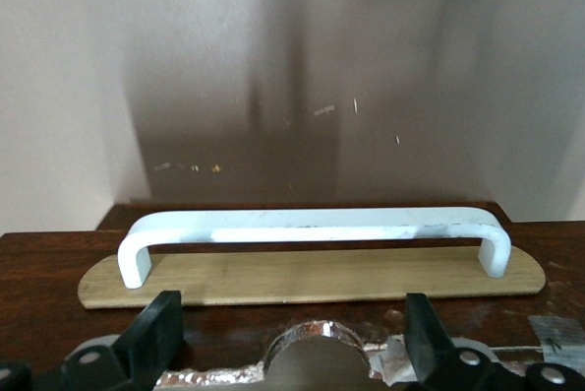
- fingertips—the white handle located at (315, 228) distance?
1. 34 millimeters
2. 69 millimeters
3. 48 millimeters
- 1.
